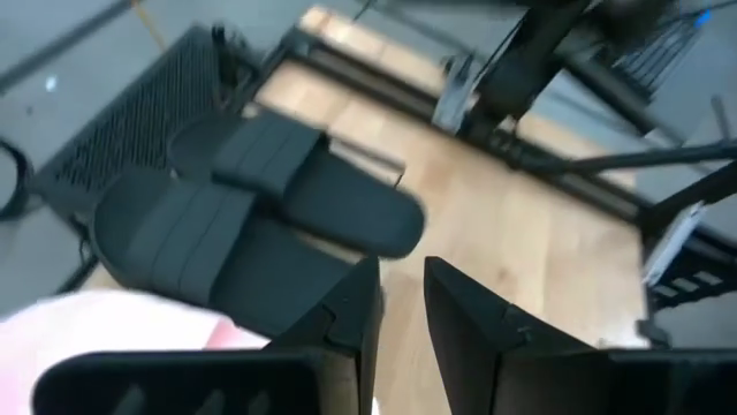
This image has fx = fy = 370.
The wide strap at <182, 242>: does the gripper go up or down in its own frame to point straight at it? down
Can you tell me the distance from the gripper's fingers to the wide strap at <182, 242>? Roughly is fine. 21 centimetres
